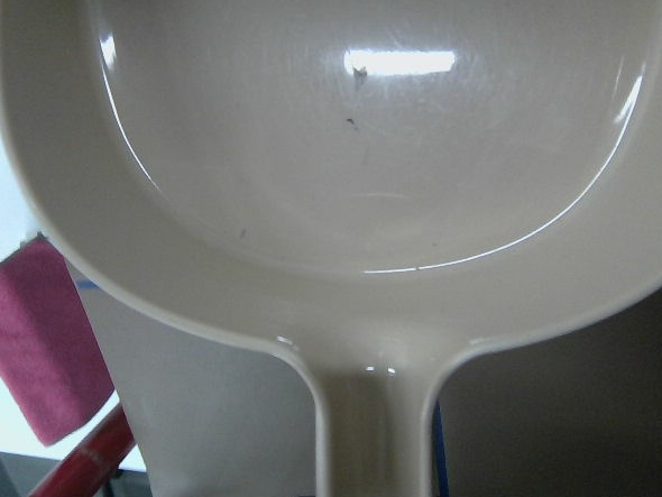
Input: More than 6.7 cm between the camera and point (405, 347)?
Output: Yes
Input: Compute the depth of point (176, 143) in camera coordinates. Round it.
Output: About 18 cm
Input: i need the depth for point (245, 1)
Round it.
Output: About 17 cm
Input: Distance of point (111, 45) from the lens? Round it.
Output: About 18 cm
